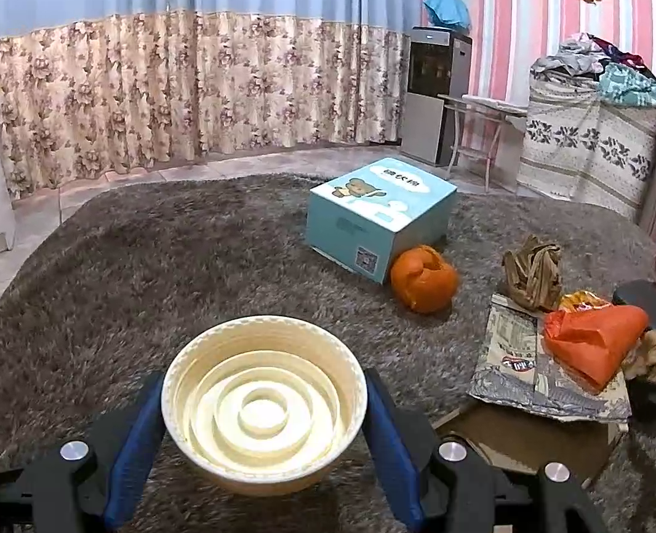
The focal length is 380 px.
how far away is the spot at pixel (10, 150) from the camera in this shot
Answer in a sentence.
The photo places the spot at pixel (10, 150) at a depth of 1.4 m.

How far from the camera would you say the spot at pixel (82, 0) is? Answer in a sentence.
In camera coordinates, the spot at pixel (82, 0) has a depth of 1.3 m.

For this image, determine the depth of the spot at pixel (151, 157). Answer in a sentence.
The z-distance from the camera to the spot at pixel (151, 157) is 2.0 m.

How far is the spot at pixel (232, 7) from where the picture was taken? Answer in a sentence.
Along the camera's viewing axis, the spot at pixel (232, 7) is 1.8 m out.

